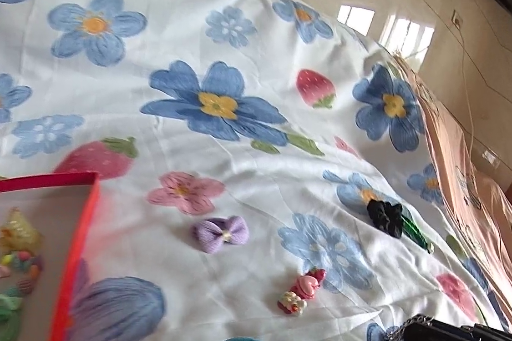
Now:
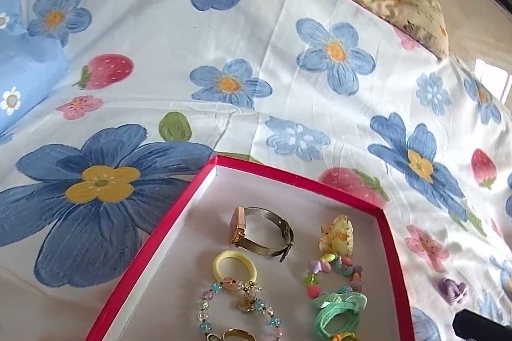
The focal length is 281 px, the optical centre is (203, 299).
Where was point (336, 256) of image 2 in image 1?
[13, 255]
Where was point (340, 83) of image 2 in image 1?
[102, 55]
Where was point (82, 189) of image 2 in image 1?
out of view
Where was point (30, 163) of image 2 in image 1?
out of view
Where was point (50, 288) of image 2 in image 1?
out of view
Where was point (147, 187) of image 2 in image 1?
out of view
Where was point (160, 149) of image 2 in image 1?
out of view
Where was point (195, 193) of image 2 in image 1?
out of view
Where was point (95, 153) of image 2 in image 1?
out of view
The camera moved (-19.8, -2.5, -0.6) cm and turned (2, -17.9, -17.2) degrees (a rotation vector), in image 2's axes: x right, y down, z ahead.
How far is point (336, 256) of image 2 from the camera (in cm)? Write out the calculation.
In image 1: (13, 255)
Lens distortion: too large to triangulate
Depth ≈ 23.6 cm
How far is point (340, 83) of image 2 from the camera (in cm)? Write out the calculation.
In image 1: (102, 55)
Lens distortion: too large to triangulate
Depth ≈ 37.0 cm
